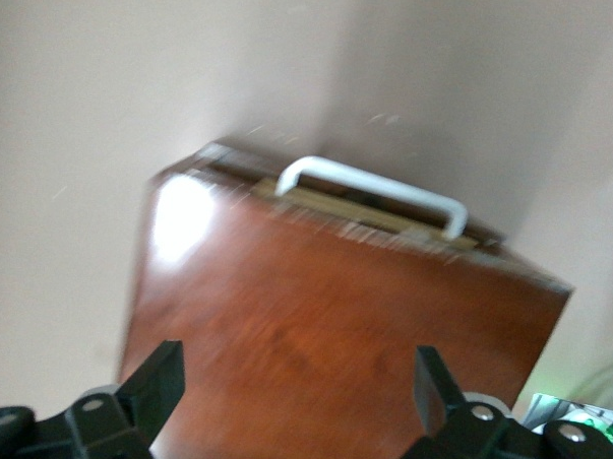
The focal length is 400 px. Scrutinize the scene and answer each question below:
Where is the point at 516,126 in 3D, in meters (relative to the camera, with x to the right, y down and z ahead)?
(0.263, -0.129, 0.488)

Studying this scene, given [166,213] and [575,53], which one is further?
[575,53]

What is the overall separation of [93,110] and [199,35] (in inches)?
6.04

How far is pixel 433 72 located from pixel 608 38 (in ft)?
0.680

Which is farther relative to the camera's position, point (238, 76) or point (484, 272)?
point (238, 76)

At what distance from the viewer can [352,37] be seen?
45.3cm

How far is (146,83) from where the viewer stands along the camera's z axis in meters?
0.453

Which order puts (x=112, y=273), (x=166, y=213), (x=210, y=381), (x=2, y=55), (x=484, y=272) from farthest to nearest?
1. (x=112, y=273)
2. (x=2, y=55)
3. (x=210, y=381)
4. (x=484, y=272)
5. (x=166, y=213)

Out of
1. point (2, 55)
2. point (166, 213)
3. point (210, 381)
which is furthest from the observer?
point (2, 55)

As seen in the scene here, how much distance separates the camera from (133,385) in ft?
0.401

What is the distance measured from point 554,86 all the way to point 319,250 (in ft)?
1.285

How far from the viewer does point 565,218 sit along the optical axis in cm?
52.9

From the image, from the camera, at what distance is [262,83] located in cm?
46.5

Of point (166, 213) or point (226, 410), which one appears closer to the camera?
point (166, 213)

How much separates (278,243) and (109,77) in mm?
317

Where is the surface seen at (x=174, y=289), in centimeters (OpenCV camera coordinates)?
(-10.2, 4.7, 30.3)

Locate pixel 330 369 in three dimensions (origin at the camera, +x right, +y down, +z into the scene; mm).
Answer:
(20, 117, 329)

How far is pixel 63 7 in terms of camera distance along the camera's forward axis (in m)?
0.426

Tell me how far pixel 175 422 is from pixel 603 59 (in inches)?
24.15

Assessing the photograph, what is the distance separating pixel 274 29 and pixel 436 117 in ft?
0.717

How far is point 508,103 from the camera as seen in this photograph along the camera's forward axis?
0.479 m

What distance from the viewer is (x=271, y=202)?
0.288 meters

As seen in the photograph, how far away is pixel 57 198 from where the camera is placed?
490 mm
